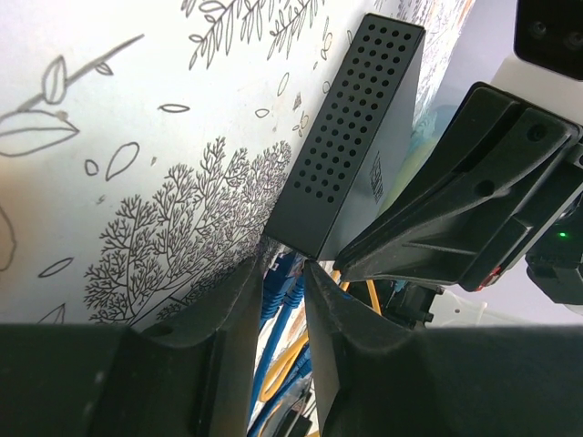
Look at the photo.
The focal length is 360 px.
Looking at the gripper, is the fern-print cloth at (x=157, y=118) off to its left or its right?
Confirmed: left.
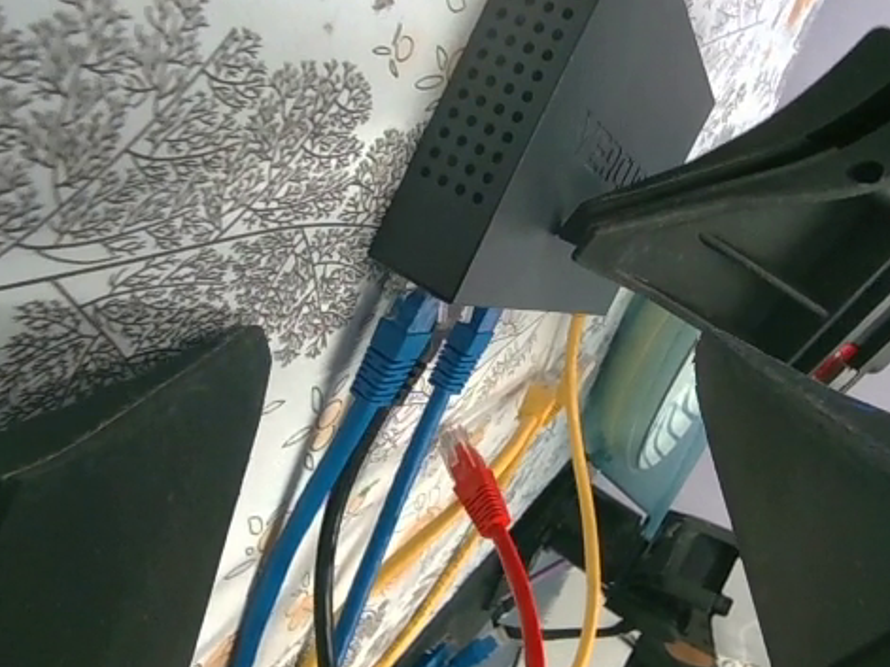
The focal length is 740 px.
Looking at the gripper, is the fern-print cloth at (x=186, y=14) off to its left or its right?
Confirmed: left.
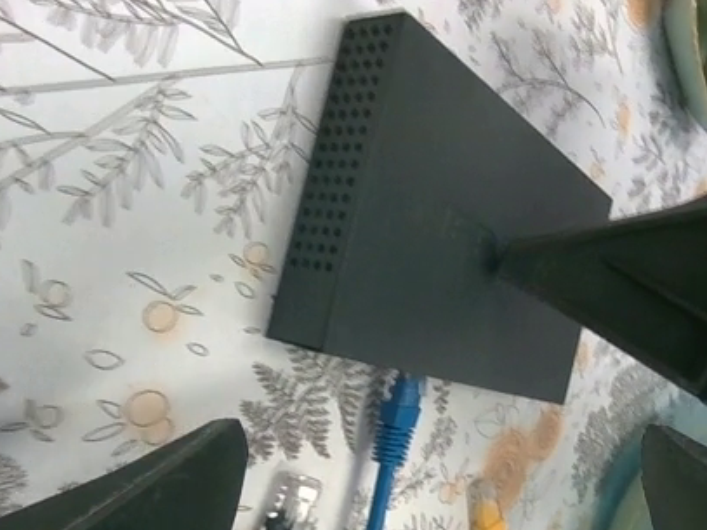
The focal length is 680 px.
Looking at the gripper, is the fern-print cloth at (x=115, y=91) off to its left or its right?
Confirmed: left.
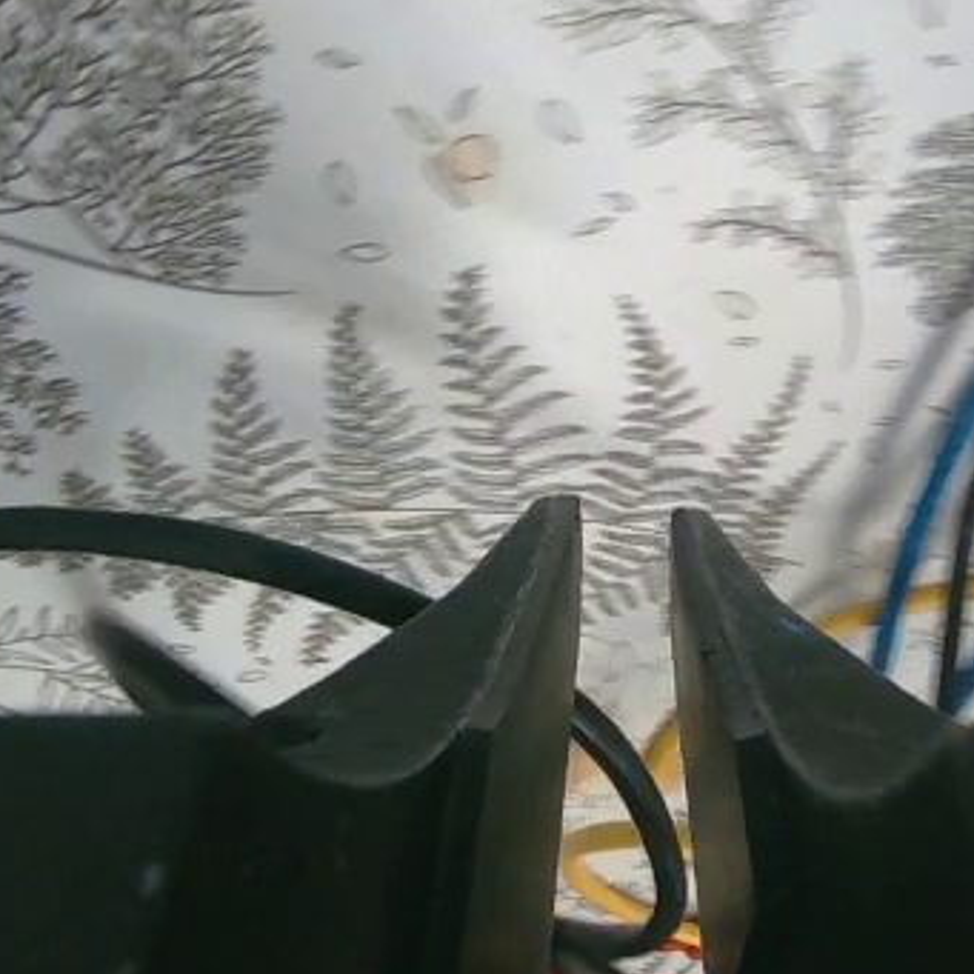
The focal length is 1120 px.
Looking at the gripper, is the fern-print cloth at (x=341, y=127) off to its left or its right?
Confirmed: left.
